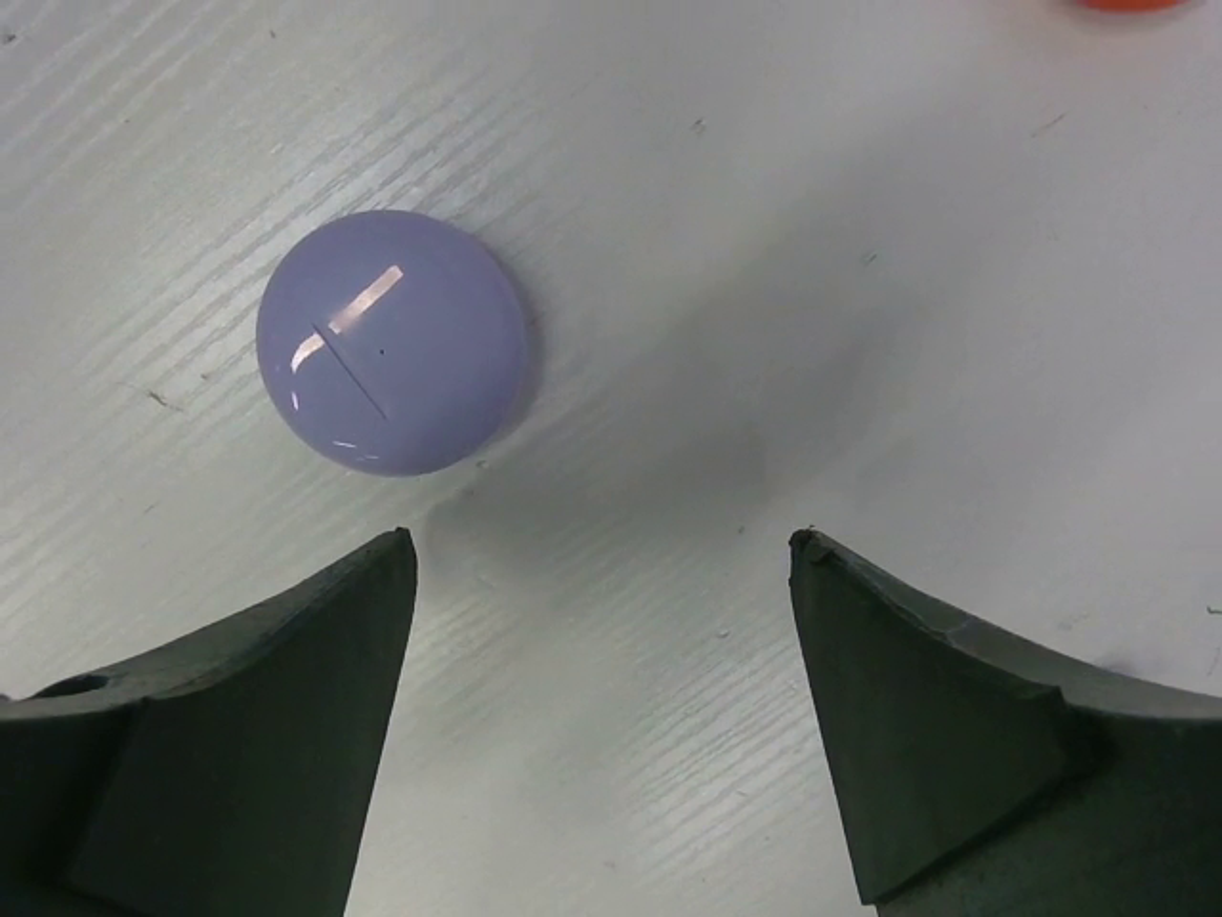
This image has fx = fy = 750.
the purple disc camera range: 13.0 centimeters
the purple disc width across: 4.7 centimeters
